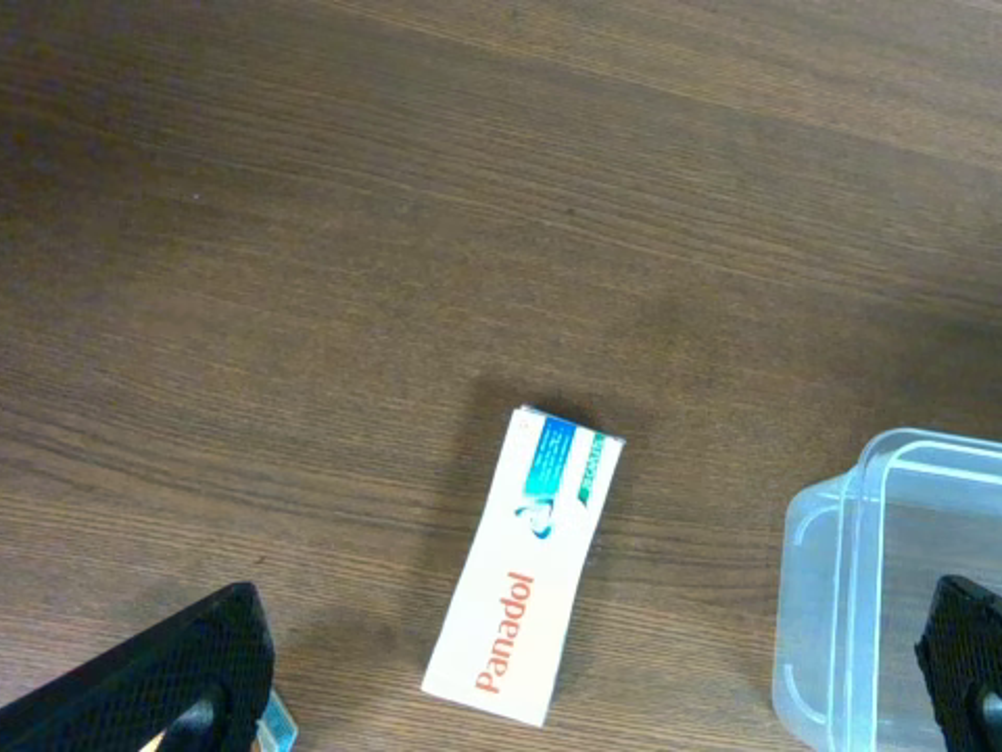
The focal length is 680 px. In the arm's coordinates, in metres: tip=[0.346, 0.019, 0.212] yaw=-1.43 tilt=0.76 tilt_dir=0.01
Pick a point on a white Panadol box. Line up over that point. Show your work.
White Panadol box: pixel (525, 565)
Spot straight below the gripper: (539, 595)
Error right in the picture ≈ -0.006 m
Error up in the picture ≈ 0.012 m
Picture right, in the arm's axes = (cos(yaw), sin(yaw)) = (cos(-1.43), sin(-1.43)) = (0.140, -0.990)
Picture up, in the arm's axes = (-sin(yaw), cos(yaw)) = (0.990, 0.140)
Move = error right · picture right + error up · picture up = -0.006 · (0.140, -0.990) + 0.012 · (0.990, 0.140) = (0.011, 0.008) m
Goal = tip + move = (0.346, 0.019) + (0.011, 0.008) = (0.357, 0.027) m
Distance to move = √(0.011² + 0.008²) = 0.014 m
Already lined up (within 0.02 m)? 0.014 < 0.02, so yes
